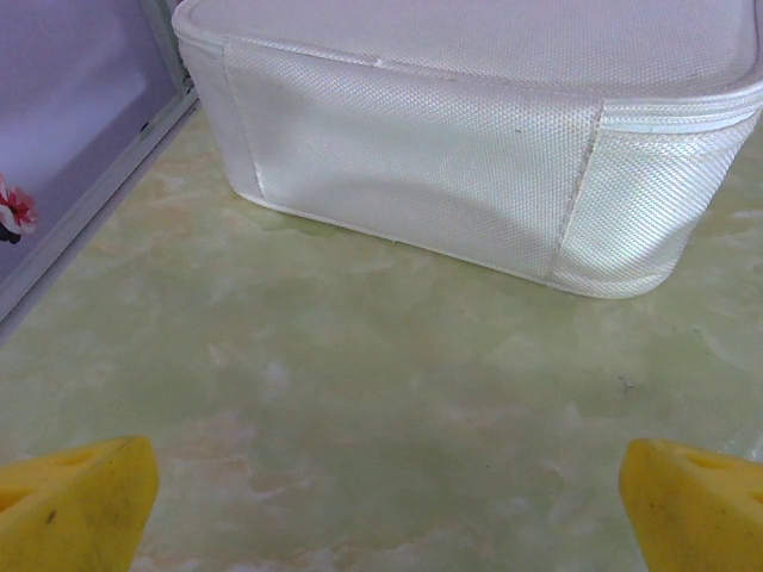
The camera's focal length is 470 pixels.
**can u tell if the white box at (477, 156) is left or right of gripper**
Right

**Find the depth of the white box. A rough figure will do.**
18cm

**I'd like to know the vertical offset, gripper frame, from my fingers' line to the white box. A rough figure will do.**
Up 3cm

